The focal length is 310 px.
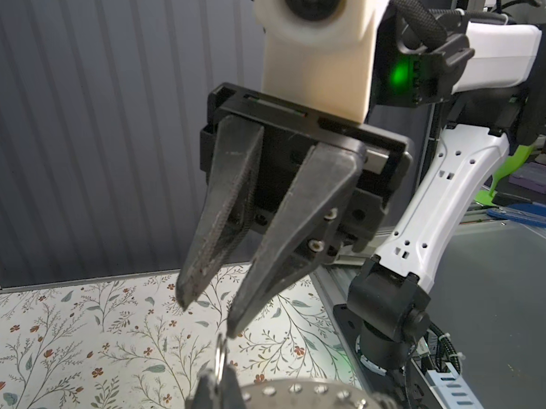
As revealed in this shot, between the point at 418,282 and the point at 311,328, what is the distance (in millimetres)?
200

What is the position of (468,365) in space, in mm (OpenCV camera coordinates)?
(267, 213, 498)

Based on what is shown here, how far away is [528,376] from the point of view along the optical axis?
489 mm

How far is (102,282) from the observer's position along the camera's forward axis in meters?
0.612

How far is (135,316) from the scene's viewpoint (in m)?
0.538

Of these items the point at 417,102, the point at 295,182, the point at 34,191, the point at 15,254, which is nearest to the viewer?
the point at 295,182

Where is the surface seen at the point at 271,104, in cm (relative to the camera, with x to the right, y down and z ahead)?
(-0.2, -4.7, 16.3)

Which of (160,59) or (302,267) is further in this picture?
(160,59)

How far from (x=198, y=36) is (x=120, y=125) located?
210 mm

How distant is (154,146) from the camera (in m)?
0.589

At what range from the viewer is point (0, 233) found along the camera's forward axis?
590 mm

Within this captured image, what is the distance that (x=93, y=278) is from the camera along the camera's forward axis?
26.92 inches

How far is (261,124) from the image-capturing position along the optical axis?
5.93 inches

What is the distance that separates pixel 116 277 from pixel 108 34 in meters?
0.448

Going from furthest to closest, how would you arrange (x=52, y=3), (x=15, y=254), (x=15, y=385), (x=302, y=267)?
(x=15, y=254), (x=52, y=3), (x=15, y=385), (x=302, y=267)

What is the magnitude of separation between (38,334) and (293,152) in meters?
0.597

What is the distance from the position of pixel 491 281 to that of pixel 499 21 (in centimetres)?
45.1

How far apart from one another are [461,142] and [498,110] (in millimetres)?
45

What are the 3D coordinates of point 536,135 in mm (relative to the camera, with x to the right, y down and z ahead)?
(296, -74, 425)

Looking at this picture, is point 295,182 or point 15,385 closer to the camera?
point 295,182

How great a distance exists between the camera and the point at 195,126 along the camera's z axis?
0.592 metres

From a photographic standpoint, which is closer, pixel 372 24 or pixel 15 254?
pixel 372 24

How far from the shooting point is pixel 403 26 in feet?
0.761
